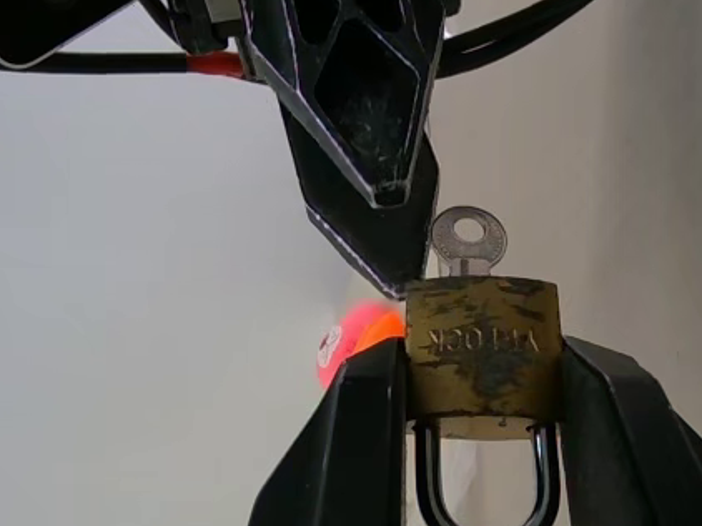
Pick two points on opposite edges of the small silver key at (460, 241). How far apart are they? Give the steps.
Real span ~ 1.3 cm
Edges: (431, 241), (506, 241)
Span in the image = 506 - 431 = 75 px
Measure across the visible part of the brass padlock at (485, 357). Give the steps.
Real span ~ 2.3 cm
Edges: (410, 357), (559, 357)
Span in the image = 559 - 410 = 149 px
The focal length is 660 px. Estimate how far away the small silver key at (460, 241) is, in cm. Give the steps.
Distance = focal length * real span / span in the image = 660 * 1.3 / 75 = 11.4 cm
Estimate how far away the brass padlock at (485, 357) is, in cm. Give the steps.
Distance = focal length * real span / span in the image = 660 * 2.3 / 149 = 10.2 cm
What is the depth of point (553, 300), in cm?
10.3
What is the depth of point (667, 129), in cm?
21.6
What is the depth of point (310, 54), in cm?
9.0
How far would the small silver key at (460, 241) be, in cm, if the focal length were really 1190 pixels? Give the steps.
Distance = focal length * real span / span in the image = 1190 * 1.3 / 75 = 20.6 cm
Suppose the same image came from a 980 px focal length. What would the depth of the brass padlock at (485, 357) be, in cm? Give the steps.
Distance = focal length * real span / span in the image = 980 * 2.3 / 149 = 15.1 cm
